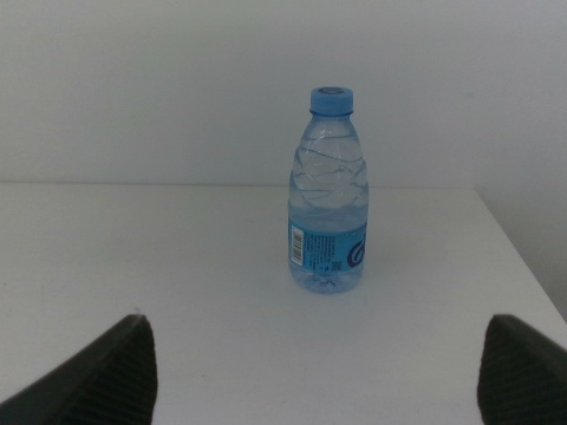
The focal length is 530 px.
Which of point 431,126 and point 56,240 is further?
point 431,126

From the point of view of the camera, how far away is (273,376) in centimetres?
36.1

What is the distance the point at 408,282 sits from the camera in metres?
0.47

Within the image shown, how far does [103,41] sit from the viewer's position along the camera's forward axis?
0.58 m

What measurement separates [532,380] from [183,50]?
55.1 centimetres

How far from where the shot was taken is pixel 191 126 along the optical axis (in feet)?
2.04

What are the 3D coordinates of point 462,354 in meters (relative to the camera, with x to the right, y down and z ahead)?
(0.129, 0.103, 0.385)

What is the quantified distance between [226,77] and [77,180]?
22.5 cm

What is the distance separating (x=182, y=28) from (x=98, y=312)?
1.038 ft

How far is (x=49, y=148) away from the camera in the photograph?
638 millimetres

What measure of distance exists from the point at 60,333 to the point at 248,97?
1.079 feet

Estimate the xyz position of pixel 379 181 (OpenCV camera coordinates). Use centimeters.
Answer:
(11.7, -3.8, 64.8)

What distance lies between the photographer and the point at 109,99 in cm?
61.1

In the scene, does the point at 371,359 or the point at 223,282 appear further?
the point at 223,282

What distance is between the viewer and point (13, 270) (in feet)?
1.52

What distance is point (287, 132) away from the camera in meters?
0.62

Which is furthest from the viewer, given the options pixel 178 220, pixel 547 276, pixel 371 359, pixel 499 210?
pixel 547 276

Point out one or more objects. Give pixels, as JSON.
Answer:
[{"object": "blue-capped water bottle", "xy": [327, 194]}]
